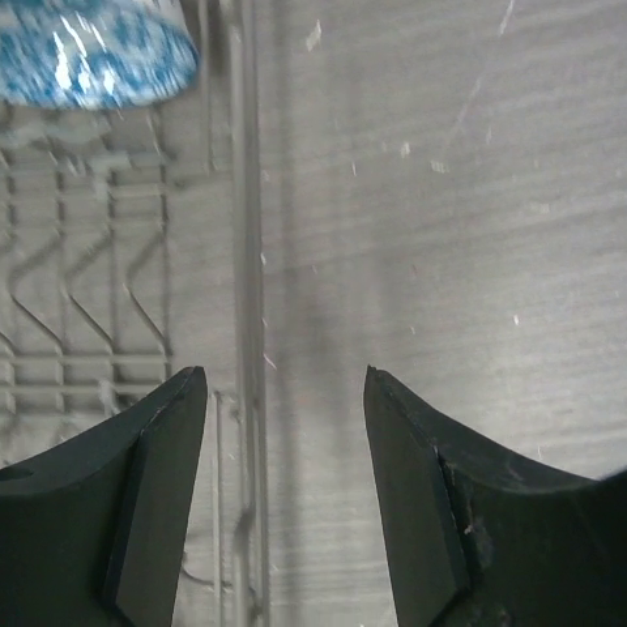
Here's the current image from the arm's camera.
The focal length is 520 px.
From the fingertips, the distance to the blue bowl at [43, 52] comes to 20.9 centimeters.
